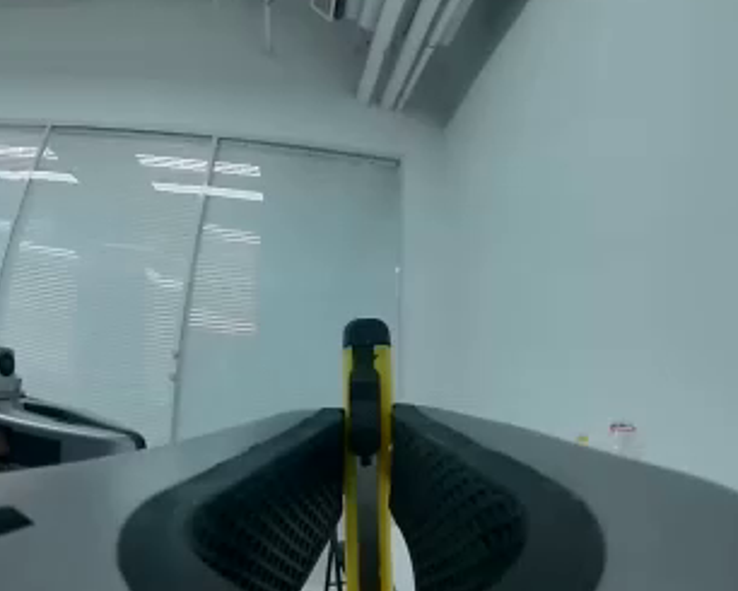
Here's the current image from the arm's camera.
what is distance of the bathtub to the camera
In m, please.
Bathtub not found.

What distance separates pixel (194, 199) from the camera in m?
1.87

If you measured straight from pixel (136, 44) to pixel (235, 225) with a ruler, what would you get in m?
1.61

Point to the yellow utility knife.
(367, 515)

